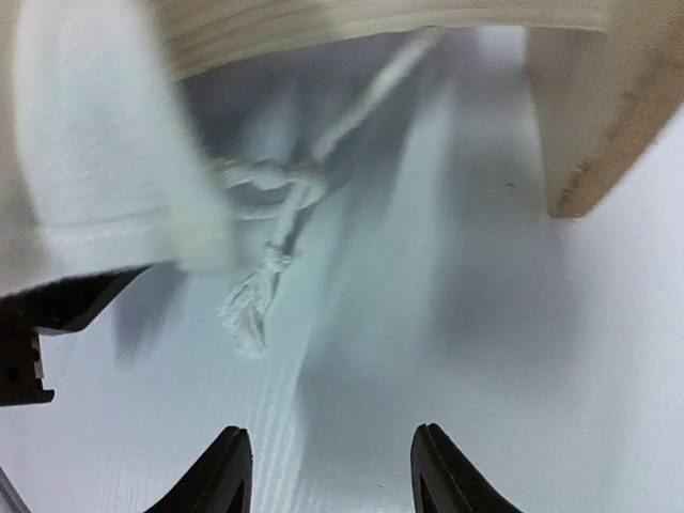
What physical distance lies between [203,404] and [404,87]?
15.9 cm

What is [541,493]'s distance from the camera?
9.4 cm

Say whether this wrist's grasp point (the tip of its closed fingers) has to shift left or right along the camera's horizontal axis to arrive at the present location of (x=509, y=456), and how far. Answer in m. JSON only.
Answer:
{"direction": "right", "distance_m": 0.059}

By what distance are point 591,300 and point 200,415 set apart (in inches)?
6.23

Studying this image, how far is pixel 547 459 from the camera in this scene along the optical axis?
96 millimetres

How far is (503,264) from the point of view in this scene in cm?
11.5

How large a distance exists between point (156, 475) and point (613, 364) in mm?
200

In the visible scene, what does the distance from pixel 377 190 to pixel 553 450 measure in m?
0.113

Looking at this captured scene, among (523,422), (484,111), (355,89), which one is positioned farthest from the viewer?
(355,89)

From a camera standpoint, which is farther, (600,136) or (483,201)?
(483,201)

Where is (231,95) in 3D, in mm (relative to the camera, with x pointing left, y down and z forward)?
(53, -83, 172)

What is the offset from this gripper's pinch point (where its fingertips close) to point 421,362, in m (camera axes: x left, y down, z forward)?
(-0.030, -0.017, 0.024)

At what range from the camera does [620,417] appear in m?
0.090

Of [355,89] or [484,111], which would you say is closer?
[484,111]

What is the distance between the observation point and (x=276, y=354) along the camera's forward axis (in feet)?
0.445

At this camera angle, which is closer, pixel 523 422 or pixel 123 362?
pixel 523 422

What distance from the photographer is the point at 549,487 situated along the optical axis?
93 millimetres

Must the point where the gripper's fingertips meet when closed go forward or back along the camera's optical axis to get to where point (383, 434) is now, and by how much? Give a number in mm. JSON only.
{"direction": "forward", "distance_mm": 23}

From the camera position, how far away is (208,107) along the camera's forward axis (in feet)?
0.578

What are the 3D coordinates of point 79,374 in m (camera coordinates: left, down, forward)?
(0.151, 0.069, 0.174)

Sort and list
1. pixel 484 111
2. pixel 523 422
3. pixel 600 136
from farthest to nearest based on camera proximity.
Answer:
pixel 484 111 > pixel 523 422 > pixel 600 136

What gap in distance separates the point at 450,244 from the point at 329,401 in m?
0.070

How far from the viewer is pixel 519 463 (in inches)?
3.90

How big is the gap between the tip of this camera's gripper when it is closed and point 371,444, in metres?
0.030

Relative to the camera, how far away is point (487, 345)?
0.112 meters

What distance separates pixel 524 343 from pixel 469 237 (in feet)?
0.133

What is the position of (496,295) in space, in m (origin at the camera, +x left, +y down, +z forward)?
(-0.054, 0.013, 0.114)
